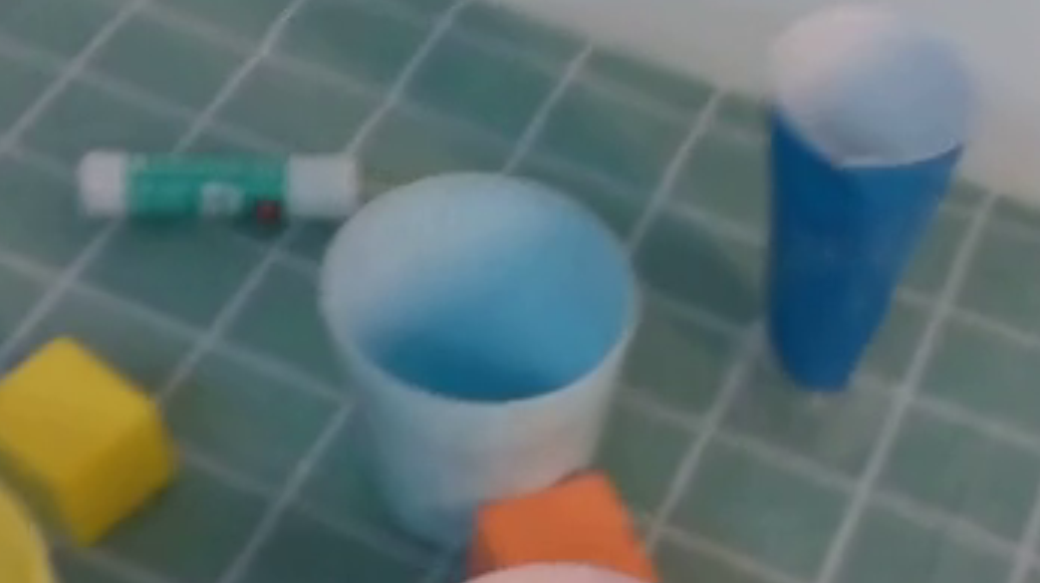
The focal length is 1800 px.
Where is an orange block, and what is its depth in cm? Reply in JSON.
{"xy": [575, 518], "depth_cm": 44.1}
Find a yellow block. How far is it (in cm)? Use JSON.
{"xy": [70, 429], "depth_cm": 45.2}
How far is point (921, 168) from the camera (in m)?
0.434
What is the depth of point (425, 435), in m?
0.431
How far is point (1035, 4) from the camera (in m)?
0.525
